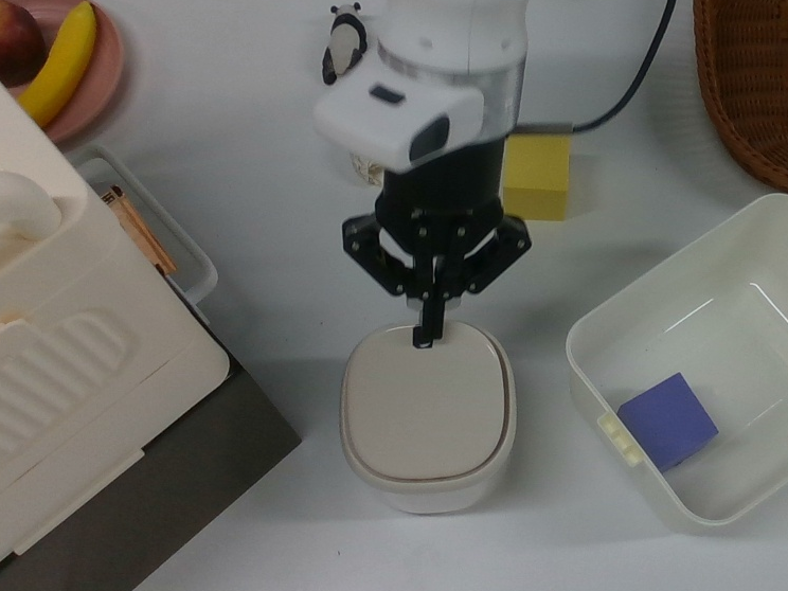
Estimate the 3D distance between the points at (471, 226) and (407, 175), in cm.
6.9
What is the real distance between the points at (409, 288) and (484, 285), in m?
0.052
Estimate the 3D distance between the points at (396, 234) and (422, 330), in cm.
8.8
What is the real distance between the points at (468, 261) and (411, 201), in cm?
9.8
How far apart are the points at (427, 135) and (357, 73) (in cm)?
5.8
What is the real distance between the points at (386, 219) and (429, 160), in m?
0.068
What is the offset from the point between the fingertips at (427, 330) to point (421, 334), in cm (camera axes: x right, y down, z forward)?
-0.3, 0.1, -1.4
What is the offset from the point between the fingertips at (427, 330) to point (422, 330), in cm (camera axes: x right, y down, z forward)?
-0.2, -0.1, -1.6
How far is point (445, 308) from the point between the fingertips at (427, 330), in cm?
3.0
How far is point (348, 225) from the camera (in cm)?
62.2
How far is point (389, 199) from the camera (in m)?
0.601
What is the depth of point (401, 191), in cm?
58.0
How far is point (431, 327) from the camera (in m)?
0.674
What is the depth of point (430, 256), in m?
0.623
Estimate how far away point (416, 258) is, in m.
0.623
